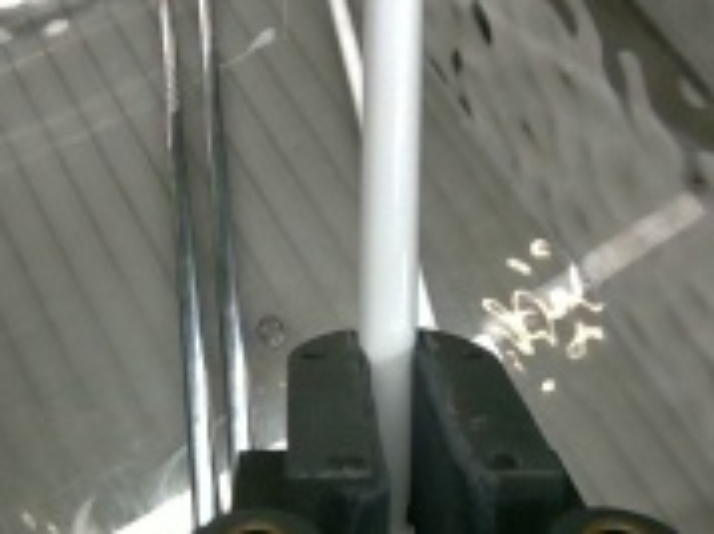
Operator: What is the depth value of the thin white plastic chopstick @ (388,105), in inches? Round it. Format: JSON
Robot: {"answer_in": 3}
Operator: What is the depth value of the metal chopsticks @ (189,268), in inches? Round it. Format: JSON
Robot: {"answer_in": 8}
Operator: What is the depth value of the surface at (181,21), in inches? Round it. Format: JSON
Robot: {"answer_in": 10}
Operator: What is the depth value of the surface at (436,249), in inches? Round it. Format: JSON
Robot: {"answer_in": 9}
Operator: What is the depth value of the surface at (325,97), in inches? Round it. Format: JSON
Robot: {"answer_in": 9}
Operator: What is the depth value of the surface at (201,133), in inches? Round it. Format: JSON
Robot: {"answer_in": 9}
